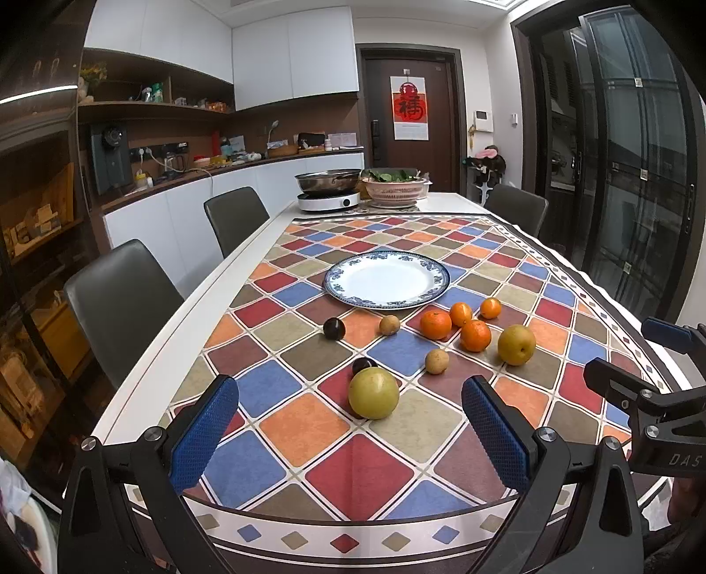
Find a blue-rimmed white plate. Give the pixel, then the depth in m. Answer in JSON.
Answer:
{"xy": [435, 267], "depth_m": 0.490}

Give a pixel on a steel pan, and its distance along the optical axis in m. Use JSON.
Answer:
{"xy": [328, 183], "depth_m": 0.928}

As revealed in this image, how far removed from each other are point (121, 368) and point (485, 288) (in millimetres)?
920

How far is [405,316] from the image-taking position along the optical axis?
1.263ft

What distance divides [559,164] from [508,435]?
301.5 cm

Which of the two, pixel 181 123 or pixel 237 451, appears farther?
pixel 181 123

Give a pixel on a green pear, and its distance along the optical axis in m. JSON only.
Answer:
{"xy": [373, 393], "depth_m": 0.228}

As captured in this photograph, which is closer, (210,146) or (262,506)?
(262,506)

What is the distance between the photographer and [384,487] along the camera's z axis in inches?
7.16

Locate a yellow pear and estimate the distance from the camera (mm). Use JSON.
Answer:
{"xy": [516, 345], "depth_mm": 260}

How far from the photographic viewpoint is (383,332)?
0.345 meters

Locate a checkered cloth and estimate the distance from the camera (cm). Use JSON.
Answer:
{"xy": [309, 424], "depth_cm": 24.3}

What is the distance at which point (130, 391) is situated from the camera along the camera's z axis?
0.882 feet

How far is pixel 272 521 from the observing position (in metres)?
0.156

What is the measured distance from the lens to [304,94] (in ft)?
5.377

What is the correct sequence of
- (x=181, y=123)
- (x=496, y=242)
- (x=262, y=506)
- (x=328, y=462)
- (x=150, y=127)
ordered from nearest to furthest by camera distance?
(x=262, y=506), (x=328, y=462), (x=496, y=242), (x=150, y=127), (x=181, y=123)

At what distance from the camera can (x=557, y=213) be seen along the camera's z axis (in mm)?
1687

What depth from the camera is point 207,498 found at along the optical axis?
0.167 m

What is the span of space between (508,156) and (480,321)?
7.451ft

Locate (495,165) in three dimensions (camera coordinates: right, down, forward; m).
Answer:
(1.233, -1.141, 1.859)

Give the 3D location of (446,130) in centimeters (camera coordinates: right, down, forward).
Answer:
(93.1, -163.7, 213.5)

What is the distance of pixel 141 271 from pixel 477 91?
2824mm
